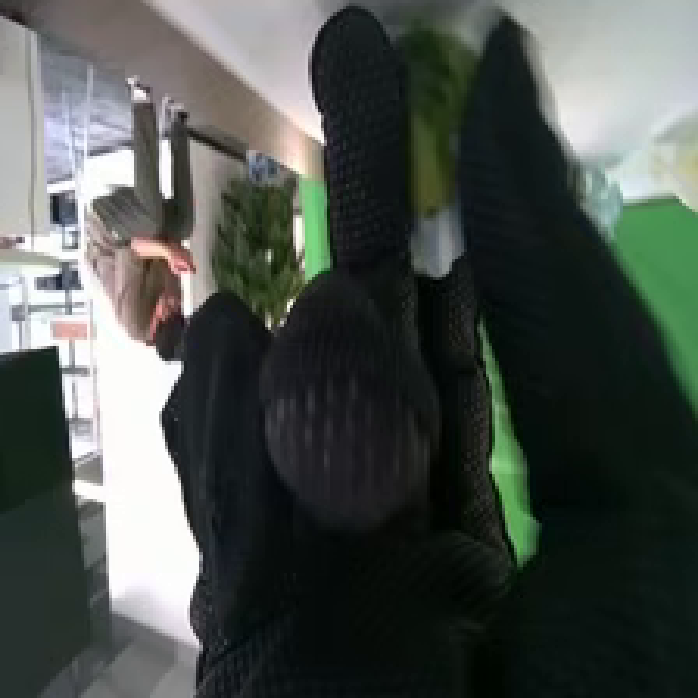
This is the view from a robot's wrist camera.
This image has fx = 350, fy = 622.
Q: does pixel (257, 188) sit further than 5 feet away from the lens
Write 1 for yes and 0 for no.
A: 1
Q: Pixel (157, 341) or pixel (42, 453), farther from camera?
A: I think pixel (157, 341).
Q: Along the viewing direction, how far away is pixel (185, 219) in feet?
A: Maybe 6.9 feet.
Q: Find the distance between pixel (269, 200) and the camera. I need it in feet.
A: The depth is 9.1 feet.
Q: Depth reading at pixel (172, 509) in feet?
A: I'd estimate 8.8 feet.
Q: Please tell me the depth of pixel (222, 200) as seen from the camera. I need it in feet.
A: 9.3 feet.
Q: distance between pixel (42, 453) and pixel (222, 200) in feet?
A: Best guess: 7.7 feet.
